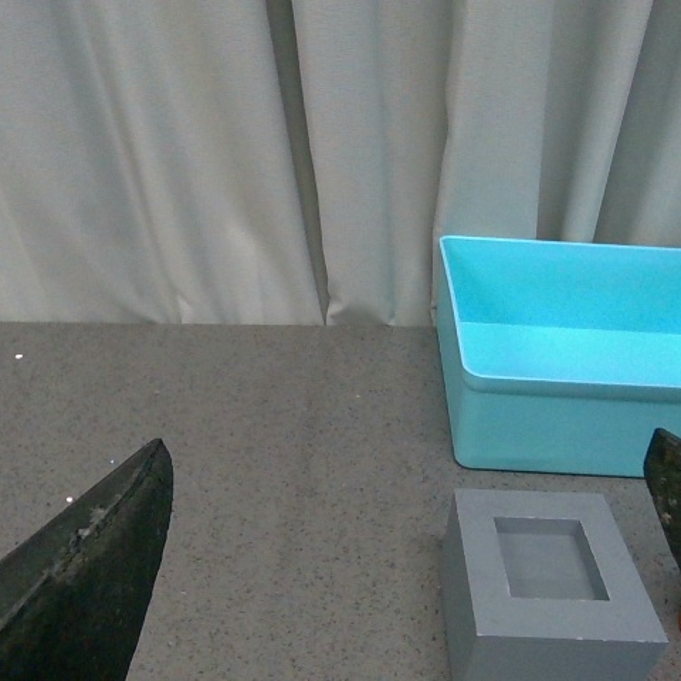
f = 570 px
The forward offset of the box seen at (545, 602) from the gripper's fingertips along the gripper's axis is 9.9 cm.
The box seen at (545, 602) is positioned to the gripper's right.
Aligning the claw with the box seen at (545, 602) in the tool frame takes 8.7 cm right and 18.1 cm down.
